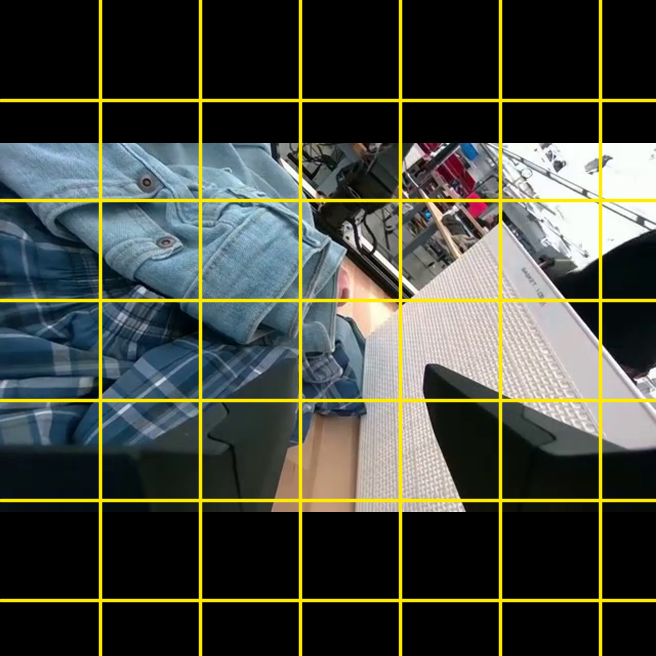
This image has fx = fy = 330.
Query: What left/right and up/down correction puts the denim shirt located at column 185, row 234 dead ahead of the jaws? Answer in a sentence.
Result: For a straight-on approach to the denim shirt located at column 185, row 234, shift the end effector 8.4 cm to the left and 4.0 cm up.
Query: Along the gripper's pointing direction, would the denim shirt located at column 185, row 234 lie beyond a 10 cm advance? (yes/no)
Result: no
